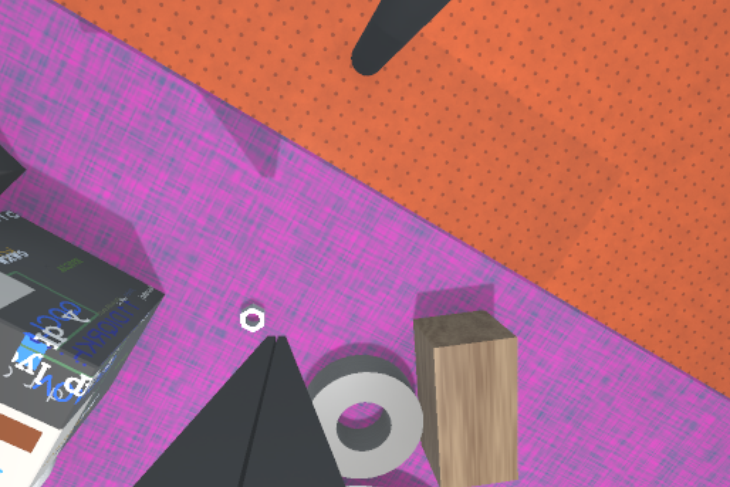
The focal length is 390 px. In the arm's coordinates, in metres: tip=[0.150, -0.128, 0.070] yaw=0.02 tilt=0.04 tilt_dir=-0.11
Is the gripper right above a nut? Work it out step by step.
Nut: pixel (250, 324)
Going straight down, the gripper lands at: (284, 265)
Gap right in the picture ≈ -0.020 m
Gap up in the picture ≈ -0.034 m
Picture right, in the arm's axes = (cos(yaw), sin(yaw)) = (cos(0.02), sin(0.02)) = (1.000, 0.020)
Picture up, in the arm's axes = (-sin(yaw), cos(yaw)) = (-0.020, 1.000)
Move = gap right × picture right + gap up × picture up = -0.020 × (1.000, 0.020) + (-0.034) × (-0.020, 1.000) = (-0.019, -0.034) m
Target = tip + move = (0.150, -0.128) + (-0.019, -0.034) = (0.131, -0.162) m
Length of the move = √((-0.019)² + (-0.034)²) = 0.039 m
Lined up (within 0.02 m)? 0.039 ≥ 0.02, so no
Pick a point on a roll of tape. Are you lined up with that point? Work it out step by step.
Roll of tape: pixel (381, 435)
Going straight down, the gripper lands at: (284, 265)
Gap right in the picture ≈ 0.058 m
Gap up in the picture ≈ -0.100 m
Picture right, in the arm's axes = (cos(yaw), sin(yaw)) = (cos(0.02), sin(0.02)) = (1.000, 0.020)
Picture up, in the arm's axes = (-sin(yaw), cos(yaw)) = (-0.020, 1.000)
Move = gap right × picture right + gap up × picture up = 0.058 × (1.000, 0.020) + (-0.100) × (-0.020, 1.000) = (0.060, -0.099) m
Target = tip + move = (0.150, -0.128) + (0.060, -0.099) = (0.210, -0.227) m
Length of the move = √(0.060² + (-0.099)²) = 0.116 m
Lined up (within 0.02 m)? 0.116 ≥ 0.02, so no
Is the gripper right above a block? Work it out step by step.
Block: pixel (467, 398)
Going straight down, the gripper lands at: (284, 265)
Gap right in the picture ≈ 0.097 m
Gap up in the picture ≈ -0.061 m
Picture right, in the arm's axes = (cos(yaw), sin(yaw)) = (cos(0.02), sin(0.02)) = (1.000, 0.020)
Picture up, in the arm's axes = (-sin(yaw), cos(yaw)) = (-0.020, 1.000)
Move = gap right × picture right + gap up × picture up = 0.097 × (1.000, 0.020) + (-0.061) × (-0.020, 1.000) = (0.098, -0.059) m
Target = tip + move = (0.150, -0.128) + (0.098, -0.059) = (0.248, -0.187) m
Length of the move = √(0.098² + (-0.059)²) = 0.114 m
Lined up (within 0.02 m)? 0.114 ≥ 0.02, so no
